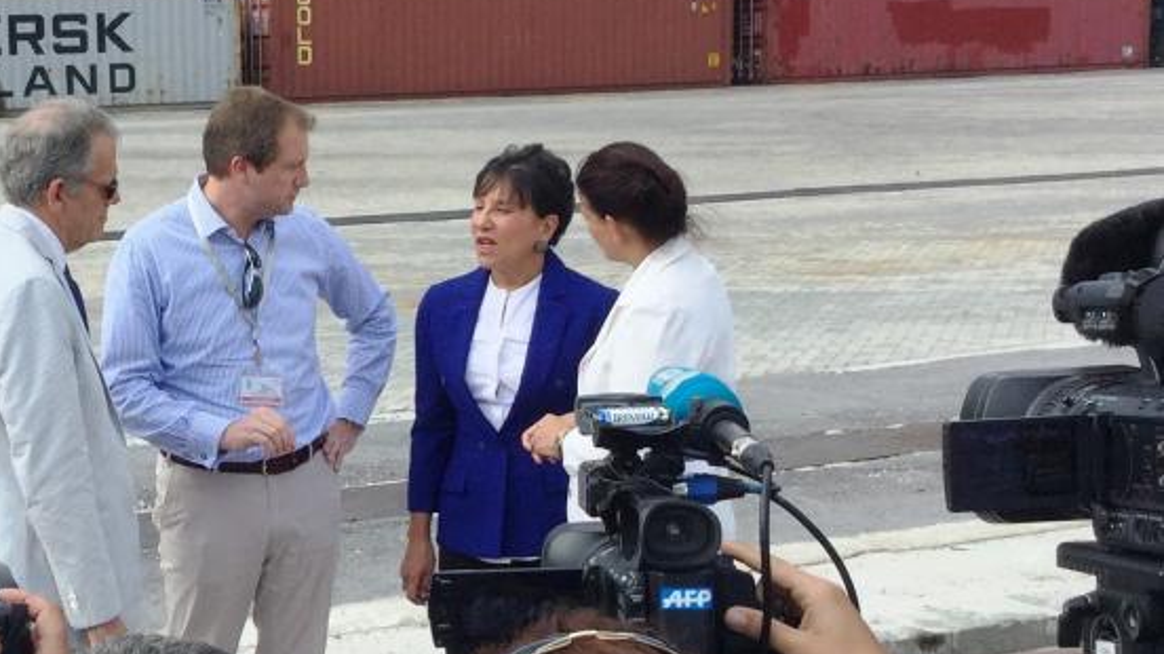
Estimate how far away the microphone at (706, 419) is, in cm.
238.3
